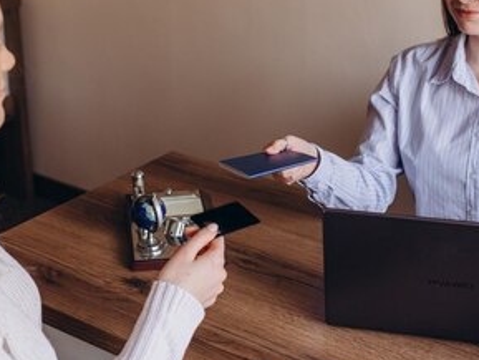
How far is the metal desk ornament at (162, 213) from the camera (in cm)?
157.9
